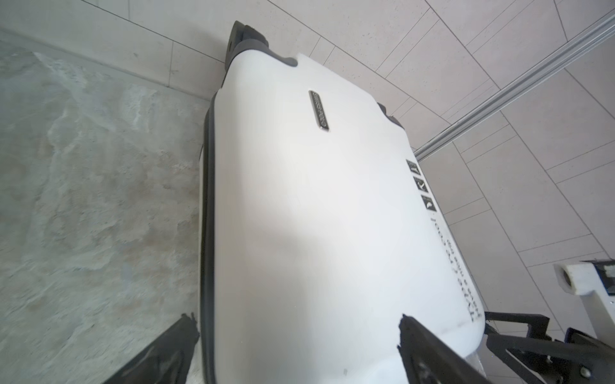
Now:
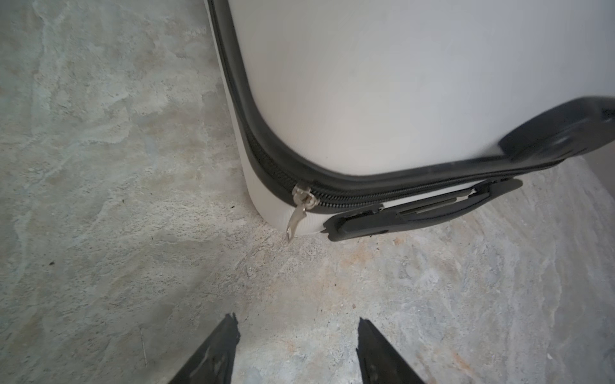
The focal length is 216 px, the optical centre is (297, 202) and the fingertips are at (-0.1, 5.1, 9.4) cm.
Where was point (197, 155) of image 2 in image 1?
[164, 280]
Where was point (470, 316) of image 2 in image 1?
out of view
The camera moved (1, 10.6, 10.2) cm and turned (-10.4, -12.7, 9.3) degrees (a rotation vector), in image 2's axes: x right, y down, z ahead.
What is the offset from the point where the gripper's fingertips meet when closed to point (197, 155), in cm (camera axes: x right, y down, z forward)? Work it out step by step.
In image 1: (164, 280)
Lens distortion: small, but non-square pixels can throw off triangulation
Depth by eye ~ 21.9 cm
Right of the camera ~ -10.2 cm
Down from the camera ~ -4.6 cm
From the fingertips = (right, down, depth) - fingertips = (-10.2, -4.6, 21.9) - (-0.1, 5.1, 9.4) = (-10.1, -9.7, 12.5) cm
Between the fingers? no
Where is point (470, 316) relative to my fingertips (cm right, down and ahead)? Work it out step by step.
In image 1: out of view, so can't triangulate
Depth by eye ~ 24.0 cm
Right of the camera ~ 19.4 cm
Down from the camera ~ 11.8 cm
From the fingertips = (right, down, depth) - fingertips = (19.4, 11.8, 24.0) - (-0.1, 5.1, 9.4) = (19.5, 6.7, 14.6) cm
Between the fingers? no
